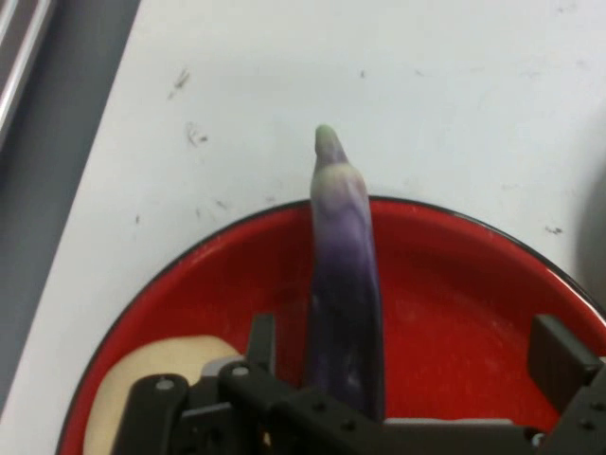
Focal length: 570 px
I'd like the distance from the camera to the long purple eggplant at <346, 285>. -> 21.4 centimetres
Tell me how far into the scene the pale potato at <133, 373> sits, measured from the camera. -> 22.2 centimetres
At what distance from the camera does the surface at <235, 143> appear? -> 31.0 centimetres
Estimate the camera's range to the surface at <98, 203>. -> 30.7 centimetres
